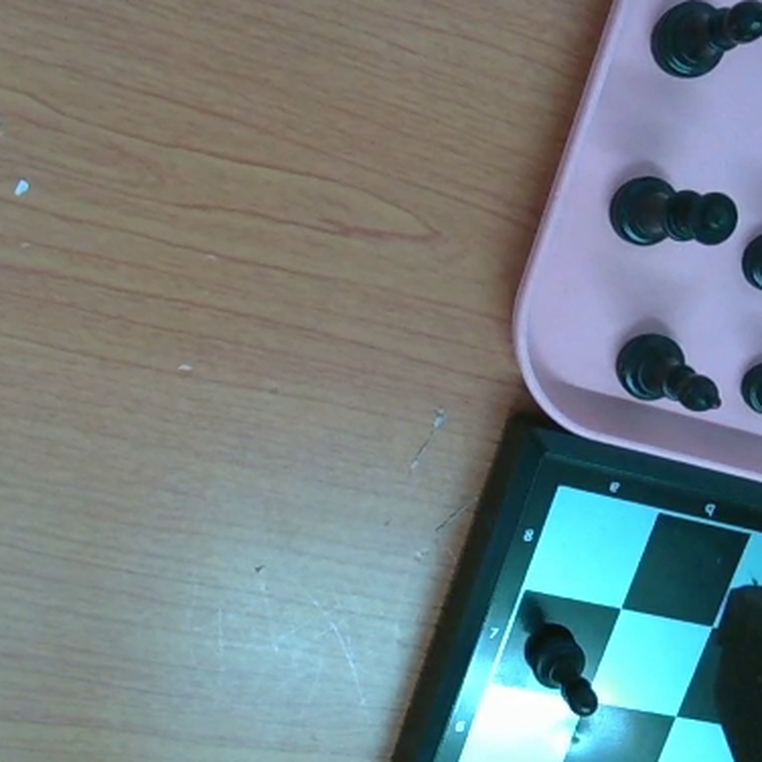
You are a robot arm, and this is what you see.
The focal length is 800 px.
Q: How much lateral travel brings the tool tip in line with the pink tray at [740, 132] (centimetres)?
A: 11 right
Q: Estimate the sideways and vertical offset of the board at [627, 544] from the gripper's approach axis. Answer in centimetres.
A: 8 right, 8 down
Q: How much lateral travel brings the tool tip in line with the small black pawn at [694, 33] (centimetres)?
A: 9 right
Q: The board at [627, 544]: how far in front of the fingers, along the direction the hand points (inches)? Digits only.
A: 4
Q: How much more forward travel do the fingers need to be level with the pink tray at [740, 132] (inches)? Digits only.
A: 6
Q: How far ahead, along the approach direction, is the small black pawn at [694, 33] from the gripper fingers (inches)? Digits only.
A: 6
